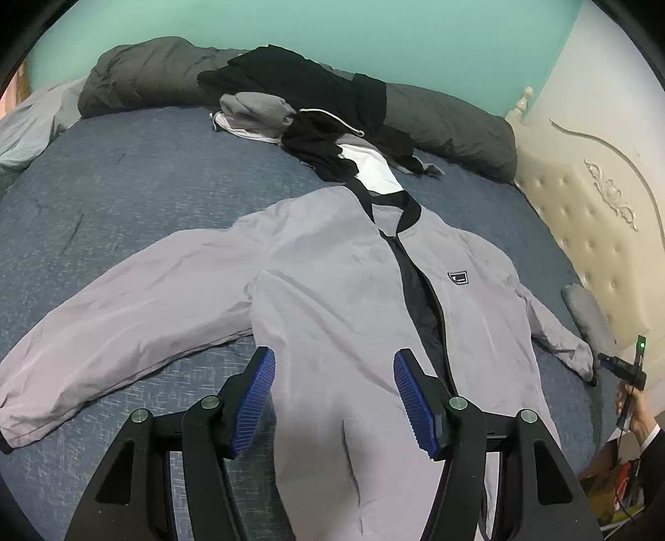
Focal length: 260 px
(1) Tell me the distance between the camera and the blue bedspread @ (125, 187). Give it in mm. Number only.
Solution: 342
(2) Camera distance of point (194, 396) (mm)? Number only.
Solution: 219
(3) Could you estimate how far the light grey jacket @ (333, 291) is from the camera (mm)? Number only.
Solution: 329
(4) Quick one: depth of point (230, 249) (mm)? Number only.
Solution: 299
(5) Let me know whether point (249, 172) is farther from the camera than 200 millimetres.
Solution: yes
